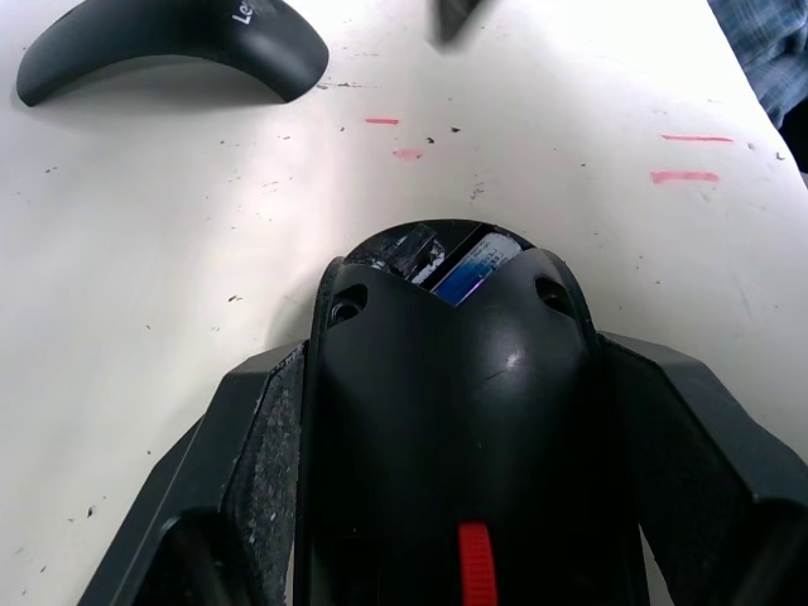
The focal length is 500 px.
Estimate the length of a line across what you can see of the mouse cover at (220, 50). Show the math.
True size: about 11.3 cm
Endpoints: (25, 54), (327, 49)
Size in the image = sqrt((327 - 25)^2 + (54 - 49)^2) = 302 px
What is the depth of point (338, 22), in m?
0.229
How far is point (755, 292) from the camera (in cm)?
14.0
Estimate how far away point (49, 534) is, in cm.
10.1
